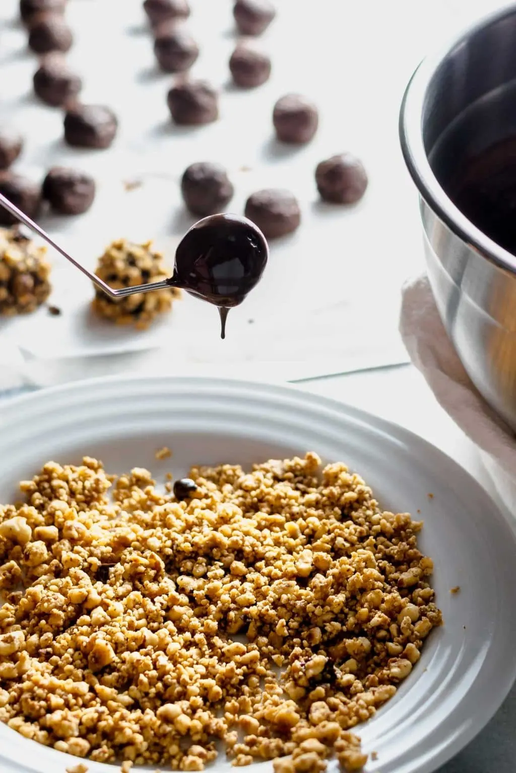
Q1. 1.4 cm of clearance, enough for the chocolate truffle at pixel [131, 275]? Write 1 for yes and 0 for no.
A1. 0

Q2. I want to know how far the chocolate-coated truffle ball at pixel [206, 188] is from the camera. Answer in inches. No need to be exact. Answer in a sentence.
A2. The depth of the chocolate-coated truffle ball at pixel [206, 188] is 24 in.

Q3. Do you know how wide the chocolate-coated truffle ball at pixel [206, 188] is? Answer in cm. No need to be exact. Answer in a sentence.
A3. To fit around the chocolate-coated truffle ball at pixel [206, 188], the fingers should spread 2 cm.

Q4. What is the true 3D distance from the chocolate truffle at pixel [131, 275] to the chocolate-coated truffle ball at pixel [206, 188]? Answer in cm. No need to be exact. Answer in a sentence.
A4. The distance separating the chocolate truffle at pixel [131, 275] and the chocolate-coated truffle ball at pixel [206, 188] is roughly 7 cm.

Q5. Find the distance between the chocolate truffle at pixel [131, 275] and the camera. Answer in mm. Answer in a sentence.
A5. The camera sees the chocolate truffle at pixel [131, 275] at a depth of 568 mm.

